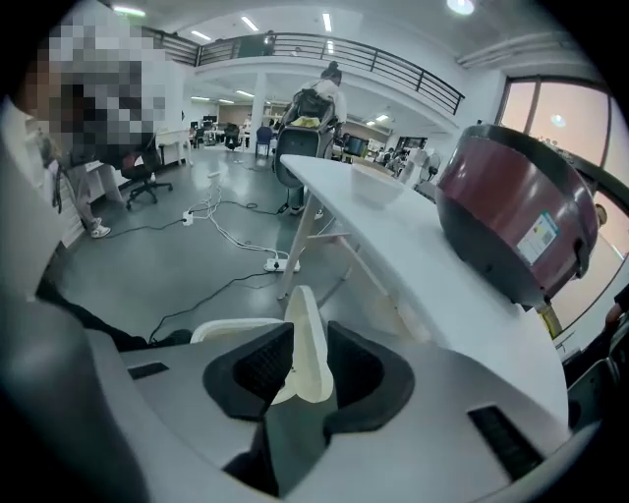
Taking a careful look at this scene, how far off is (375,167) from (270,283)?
844 millimetres

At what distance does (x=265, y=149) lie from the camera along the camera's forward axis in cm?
374.0

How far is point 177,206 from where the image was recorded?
1287 millimetres

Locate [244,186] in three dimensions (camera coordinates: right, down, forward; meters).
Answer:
(-0.984, -0.913, 1.940)

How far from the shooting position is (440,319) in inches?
3.76

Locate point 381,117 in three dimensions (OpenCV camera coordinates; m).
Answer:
(2.228, -4.275, 3.615)

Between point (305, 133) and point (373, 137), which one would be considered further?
point (373, 137)

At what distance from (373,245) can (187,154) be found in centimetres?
401.5

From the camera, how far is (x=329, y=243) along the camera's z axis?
68.3cm

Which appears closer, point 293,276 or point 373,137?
point 293,276

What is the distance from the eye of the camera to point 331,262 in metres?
1.183

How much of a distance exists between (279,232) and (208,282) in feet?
2.361

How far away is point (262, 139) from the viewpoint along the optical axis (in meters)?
3.374

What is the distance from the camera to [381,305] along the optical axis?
0.481 metres

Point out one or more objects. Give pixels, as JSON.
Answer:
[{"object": "upright lid", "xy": [304, 339]}]

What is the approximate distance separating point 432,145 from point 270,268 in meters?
5.177

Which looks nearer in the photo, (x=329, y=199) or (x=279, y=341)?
(x=279, y=341)

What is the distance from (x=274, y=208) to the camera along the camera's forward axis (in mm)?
1624
